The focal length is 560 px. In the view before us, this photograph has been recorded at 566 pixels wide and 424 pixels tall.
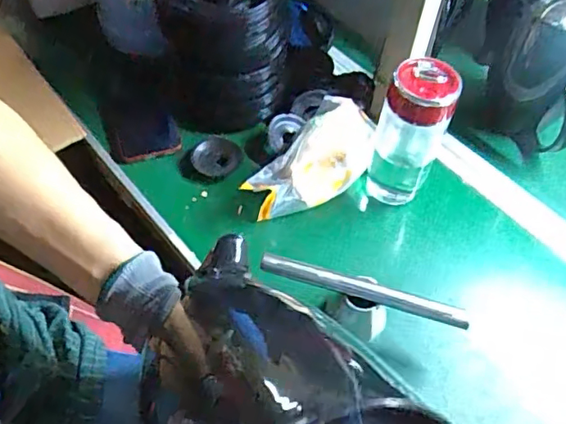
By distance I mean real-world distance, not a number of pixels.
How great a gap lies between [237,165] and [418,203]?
0.724 ft

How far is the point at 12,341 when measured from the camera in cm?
44.7

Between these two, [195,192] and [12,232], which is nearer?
[12,232]

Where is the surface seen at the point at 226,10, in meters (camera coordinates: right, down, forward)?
(-0.061, -0.216, 0.603)

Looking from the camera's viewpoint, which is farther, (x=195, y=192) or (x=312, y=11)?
(x=312, y=11)

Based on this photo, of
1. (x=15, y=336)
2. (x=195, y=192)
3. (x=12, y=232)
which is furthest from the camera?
(x=195, y=192)

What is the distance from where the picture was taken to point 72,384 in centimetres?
43.0

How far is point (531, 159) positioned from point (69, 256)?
0.59 m

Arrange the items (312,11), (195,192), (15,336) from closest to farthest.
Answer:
(15,336) < (195,192) < (312,11)

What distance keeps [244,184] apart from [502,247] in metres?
0.30

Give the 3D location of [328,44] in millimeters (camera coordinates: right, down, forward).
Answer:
(64, -237, 799)

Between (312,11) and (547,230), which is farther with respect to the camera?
(312,11)

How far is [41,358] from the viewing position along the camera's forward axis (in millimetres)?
445

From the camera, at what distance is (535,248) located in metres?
0.65

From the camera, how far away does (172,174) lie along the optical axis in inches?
26.85

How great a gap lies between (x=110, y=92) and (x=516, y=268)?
666mm

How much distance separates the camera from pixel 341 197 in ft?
2.22

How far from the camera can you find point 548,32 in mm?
656

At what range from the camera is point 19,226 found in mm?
389

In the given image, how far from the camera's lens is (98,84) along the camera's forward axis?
91.5cm

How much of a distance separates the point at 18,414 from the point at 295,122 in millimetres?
447

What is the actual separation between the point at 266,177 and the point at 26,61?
0.37 m

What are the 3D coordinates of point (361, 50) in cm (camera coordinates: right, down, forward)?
(11.3, -23.4, 81.4)
